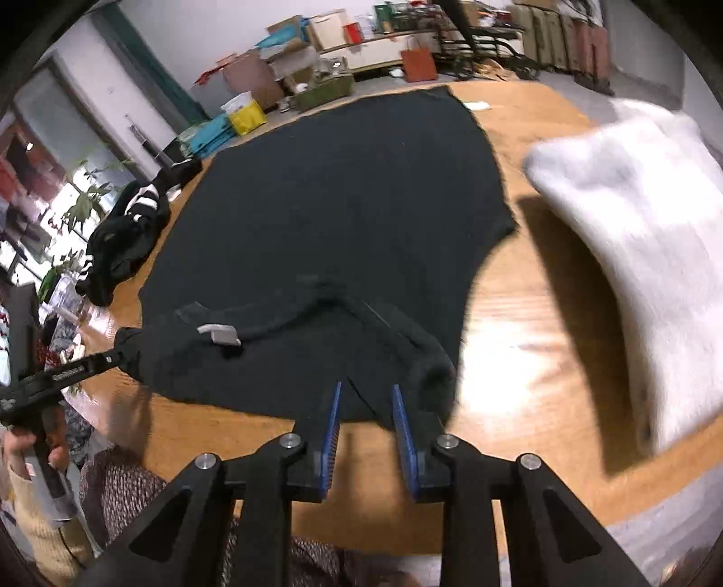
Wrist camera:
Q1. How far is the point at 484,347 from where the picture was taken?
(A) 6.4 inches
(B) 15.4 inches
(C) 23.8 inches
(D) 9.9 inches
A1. A

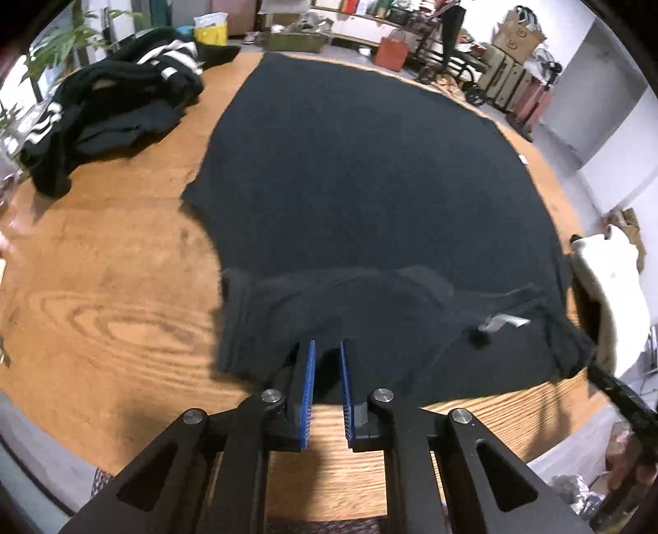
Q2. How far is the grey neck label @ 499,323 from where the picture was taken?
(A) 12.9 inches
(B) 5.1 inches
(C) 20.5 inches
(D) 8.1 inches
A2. B

